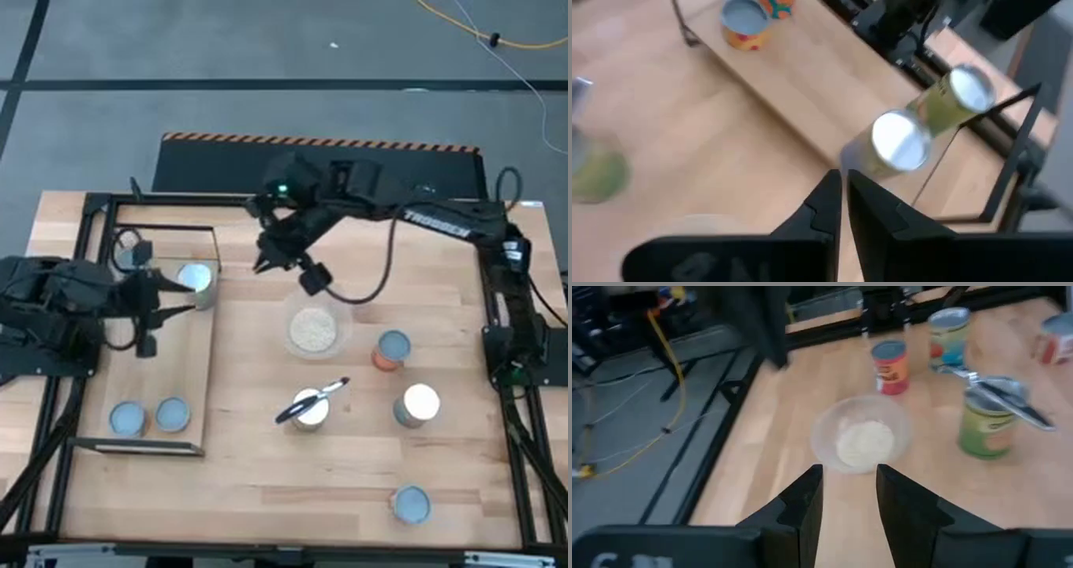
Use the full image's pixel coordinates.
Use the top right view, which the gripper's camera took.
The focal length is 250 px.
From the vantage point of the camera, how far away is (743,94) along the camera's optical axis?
0.379 metres

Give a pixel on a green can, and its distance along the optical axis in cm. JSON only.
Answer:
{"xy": [963, 90], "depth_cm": 30.7}

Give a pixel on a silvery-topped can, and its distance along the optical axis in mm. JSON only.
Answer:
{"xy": [901, 141], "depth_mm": 259}

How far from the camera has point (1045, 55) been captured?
2200 mm

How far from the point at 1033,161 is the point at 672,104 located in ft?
2.045

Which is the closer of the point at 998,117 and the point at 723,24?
the point at 723,24

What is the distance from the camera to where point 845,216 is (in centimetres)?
35.9

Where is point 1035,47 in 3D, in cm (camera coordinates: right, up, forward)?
(186.6, 82.6, 220.1)

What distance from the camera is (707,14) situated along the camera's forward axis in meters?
0.356

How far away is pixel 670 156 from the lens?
32.3 cm

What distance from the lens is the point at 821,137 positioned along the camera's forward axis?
343 millimetres

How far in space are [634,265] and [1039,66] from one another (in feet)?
9.432

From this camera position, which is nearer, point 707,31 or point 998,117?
point 707,31

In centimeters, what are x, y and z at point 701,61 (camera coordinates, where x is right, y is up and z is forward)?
(-18.3, 12.0, 37.8)

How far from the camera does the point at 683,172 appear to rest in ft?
1.055

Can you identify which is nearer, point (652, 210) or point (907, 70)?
point (652, 210)

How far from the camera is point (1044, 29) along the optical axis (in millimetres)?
2334

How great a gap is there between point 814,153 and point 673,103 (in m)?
0.208
